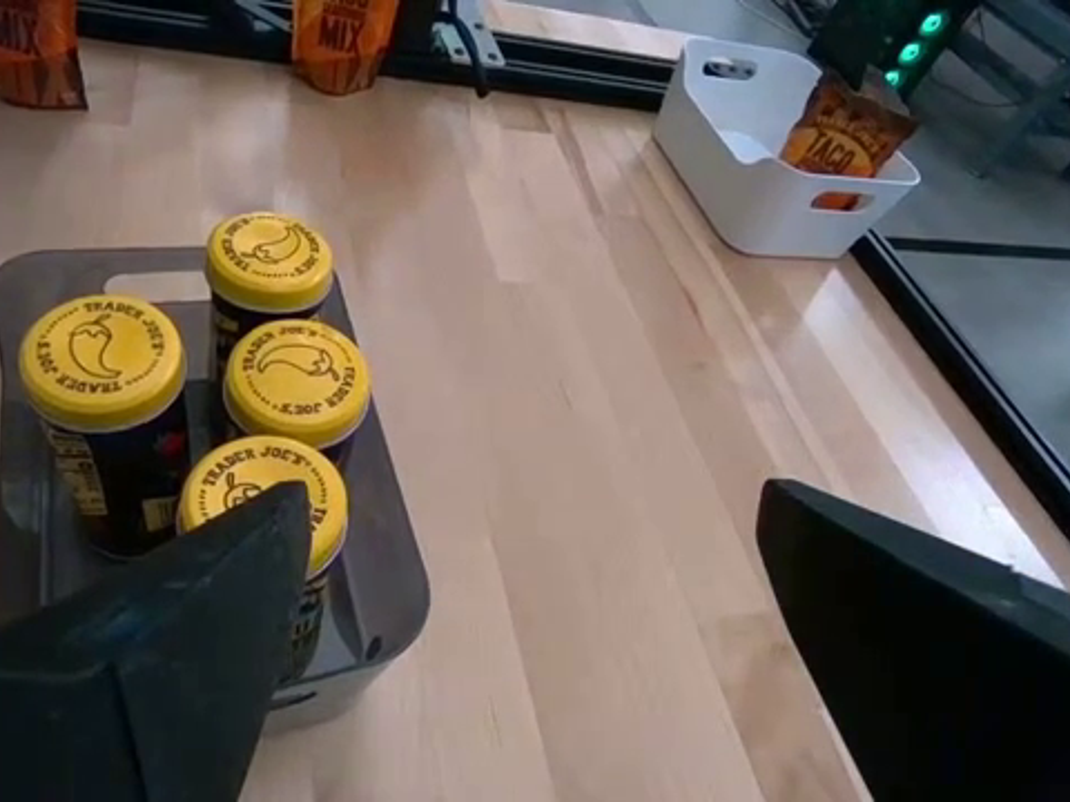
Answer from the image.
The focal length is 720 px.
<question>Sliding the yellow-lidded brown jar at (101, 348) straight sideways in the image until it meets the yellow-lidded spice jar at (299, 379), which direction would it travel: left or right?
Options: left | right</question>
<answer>right</answer>
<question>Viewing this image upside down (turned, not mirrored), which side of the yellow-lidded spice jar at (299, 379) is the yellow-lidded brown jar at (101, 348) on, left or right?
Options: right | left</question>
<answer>right</answer>
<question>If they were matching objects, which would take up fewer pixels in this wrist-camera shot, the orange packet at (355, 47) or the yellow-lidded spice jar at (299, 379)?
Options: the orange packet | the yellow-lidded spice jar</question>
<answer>the orange packet</answer>
